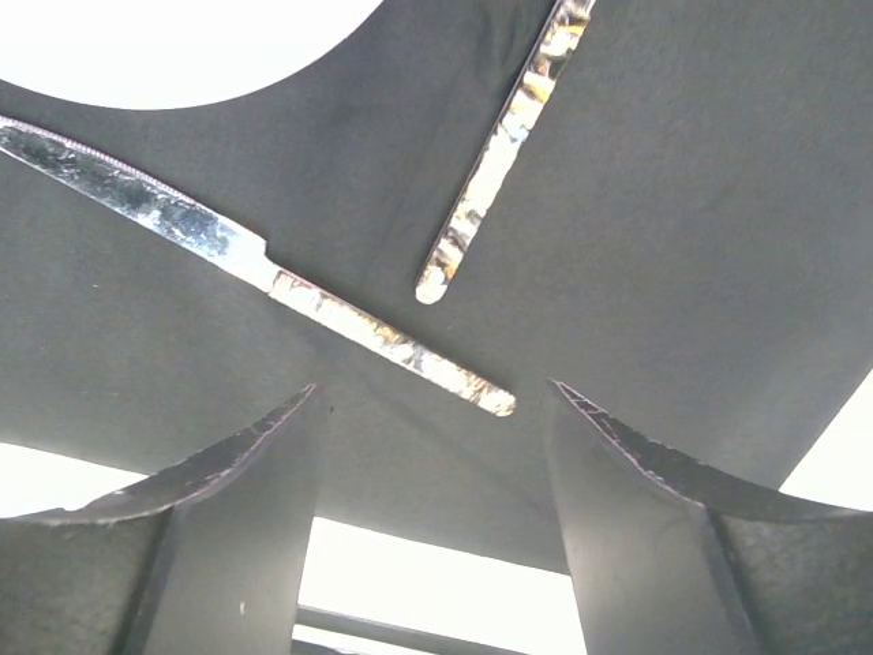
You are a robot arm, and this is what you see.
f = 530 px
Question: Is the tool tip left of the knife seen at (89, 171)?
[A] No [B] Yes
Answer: A

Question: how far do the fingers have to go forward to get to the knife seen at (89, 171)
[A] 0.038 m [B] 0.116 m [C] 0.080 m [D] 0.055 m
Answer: C

